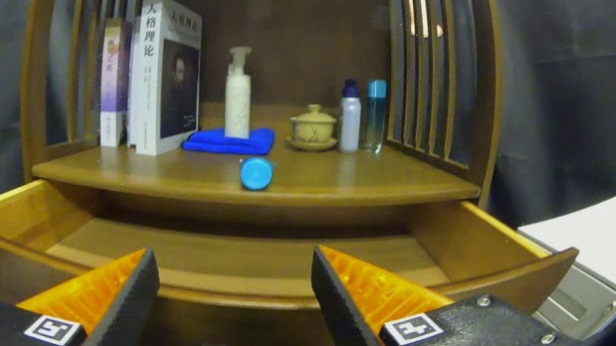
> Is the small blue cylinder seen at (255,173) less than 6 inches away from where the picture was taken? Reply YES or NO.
NO
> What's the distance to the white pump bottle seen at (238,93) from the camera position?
approximately 522 millimetres
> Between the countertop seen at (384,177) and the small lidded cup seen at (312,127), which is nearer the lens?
the countertop
